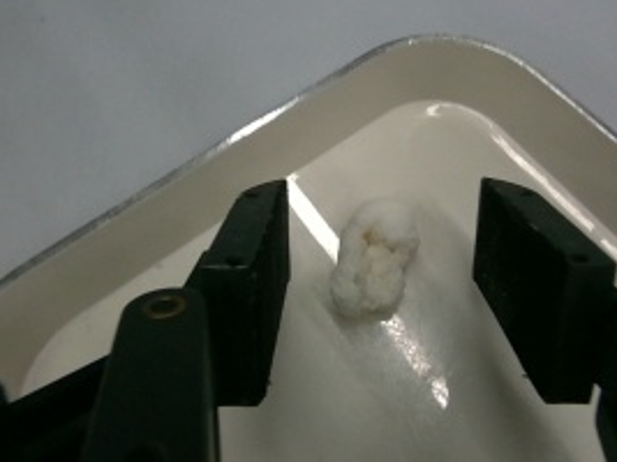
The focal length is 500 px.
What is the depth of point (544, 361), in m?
0.072
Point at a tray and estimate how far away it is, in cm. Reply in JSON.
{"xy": [405, 386], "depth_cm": 10.5}
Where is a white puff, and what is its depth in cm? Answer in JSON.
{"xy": [380, 239], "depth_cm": 10.9}
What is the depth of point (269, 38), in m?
0.154
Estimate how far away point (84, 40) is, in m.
0.155
